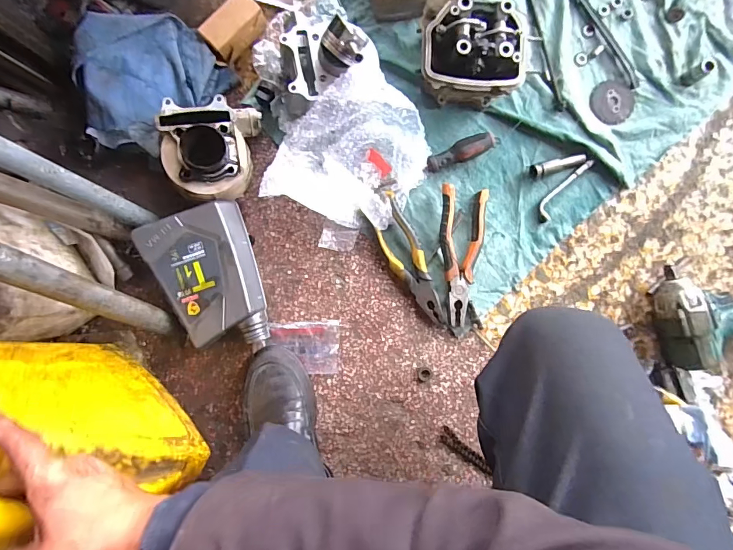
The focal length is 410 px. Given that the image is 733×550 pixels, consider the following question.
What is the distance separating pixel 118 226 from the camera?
57.0 centimetres

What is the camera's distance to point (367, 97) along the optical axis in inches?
20.76

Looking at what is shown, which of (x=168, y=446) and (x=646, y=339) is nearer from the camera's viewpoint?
(x=168, y=446)

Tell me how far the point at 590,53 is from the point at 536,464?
0.579 m

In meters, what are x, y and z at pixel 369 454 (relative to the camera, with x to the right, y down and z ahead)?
(0.005, 0.259, 0.601)

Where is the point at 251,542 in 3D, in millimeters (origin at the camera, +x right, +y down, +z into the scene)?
(-70, 161, 250)

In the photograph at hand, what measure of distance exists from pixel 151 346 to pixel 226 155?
0.301 metres

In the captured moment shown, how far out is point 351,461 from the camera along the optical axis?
0.600 m

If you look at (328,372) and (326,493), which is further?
(328,372)

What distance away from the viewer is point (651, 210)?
0.608 m

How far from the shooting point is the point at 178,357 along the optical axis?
1.978 feet

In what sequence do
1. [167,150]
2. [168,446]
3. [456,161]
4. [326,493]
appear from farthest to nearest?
[456,161] > [167,150] > [168,446] > [326,493]

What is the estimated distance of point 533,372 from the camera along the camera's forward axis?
1.250ft

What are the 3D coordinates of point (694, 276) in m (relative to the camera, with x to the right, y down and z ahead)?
(0.481, 0.002, 0.609)

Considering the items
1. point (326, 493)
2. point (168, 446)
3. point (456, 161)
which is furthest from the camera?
point (456, 161)

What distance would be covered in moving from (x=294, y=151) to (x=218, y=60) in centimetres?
18.7

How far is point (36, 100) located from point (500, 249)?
2.294ft

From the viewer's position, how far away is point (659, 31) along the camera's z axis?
0.609 meters

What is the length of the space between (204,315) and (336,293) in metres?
0.181

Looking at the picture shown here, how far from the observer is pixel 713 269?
610mm

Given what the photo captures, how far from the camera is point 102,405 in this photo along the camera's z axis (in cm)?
44.8

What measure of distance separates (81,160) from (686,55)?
2.928ft

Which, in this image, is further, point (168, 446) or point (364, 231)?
point (364, 231)
